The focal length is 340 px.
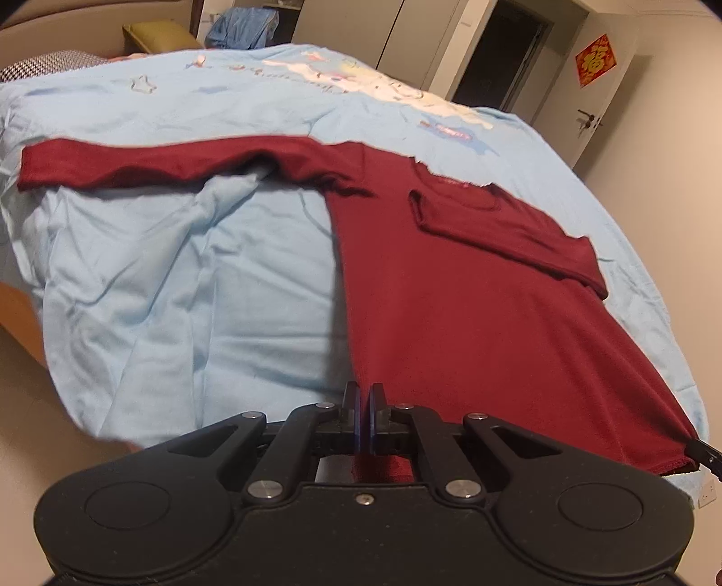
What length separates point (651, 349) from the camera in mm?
413

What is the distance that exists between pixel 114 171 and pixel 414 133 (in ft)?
2.24

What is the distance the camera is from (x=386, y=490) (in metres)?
0.06

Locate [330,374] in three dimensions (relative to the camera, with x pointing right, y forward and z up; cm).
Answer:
(-2.5, 23.1, -4.3)

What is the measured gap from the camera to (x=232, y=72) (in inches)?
29.82

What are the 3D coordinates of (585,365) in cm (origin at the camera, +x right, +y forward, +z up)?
(21.3, 27.8, -5.2)

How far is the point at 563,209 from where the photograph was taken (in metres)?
0.70

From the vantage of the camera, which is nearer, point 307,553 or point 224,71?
point 307,553

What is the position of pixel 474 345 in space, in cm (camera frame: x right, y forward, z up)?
(8.7, 26.5, -2.7)

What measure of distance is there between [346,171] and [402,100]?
2.862 ft

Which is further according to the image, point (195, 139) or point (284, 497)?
point (195, 139)

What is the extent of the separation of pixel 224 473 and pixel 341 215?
0.32 meters

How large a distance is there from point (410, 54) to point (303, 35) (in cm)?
93.5

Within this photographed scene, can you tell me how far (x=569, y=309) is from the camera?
0.34 m

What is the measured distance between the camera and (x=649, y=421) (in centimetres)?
23.7

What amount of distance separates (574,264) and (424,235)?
24.0cm

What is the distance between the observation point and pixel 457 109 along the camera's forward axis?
1.26m

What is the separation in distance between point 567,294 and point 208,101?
0.71m

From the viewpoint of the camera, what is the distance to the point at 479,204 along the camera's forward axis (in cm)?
48.1

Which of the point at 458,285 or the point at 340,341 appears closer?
the point at 340,341

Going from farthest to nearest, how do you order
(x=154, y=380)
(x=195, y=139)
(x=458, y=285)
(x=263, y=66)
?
(x=263, y=66)
(x=195, y=139)
(x=458, y=285)
(x=154, y=380)

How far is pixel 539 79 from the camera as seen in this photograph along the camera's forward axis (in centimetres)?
280.9

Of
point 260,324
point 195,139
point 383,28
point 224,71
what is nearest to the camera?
point 260,324
